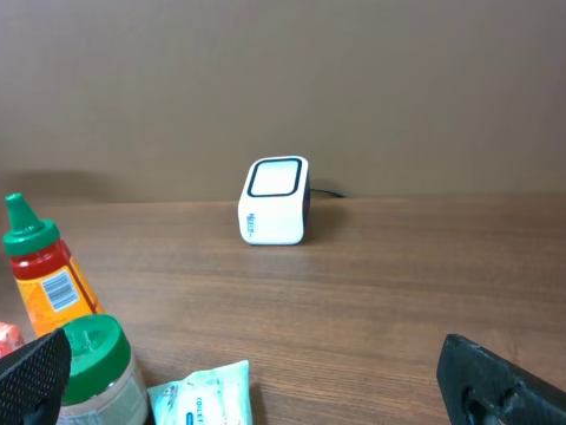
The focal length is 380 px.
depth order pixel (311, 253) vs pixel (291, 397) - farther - pixel (311, 253)
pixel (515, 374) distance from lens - 7.4cm
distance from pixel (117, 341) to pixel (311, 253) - 28.5cm
